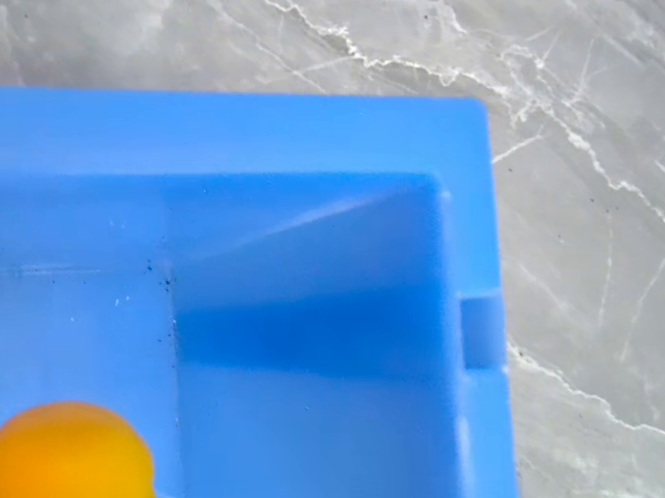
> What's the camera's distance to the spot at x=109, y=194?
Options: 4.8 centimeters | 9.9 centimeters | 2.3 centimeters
9.9 centimeters
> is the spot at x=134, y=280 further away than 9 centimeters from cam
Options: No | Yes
Yes
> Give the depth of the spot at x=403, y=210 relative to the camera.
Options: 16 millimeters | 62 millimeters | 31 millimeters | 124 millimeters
124 millimeters
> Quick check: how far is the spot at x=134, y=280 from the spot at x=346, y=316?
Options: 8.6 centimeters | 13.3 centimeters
8.6 centimeters
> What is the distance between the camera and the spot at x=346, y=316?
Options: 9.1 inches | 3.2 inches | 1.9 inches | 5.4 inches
5.4 inches
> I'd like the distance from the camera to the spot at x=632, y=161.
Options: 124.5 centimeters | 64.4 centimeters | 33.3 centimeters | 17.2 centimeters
33.3 centimeters
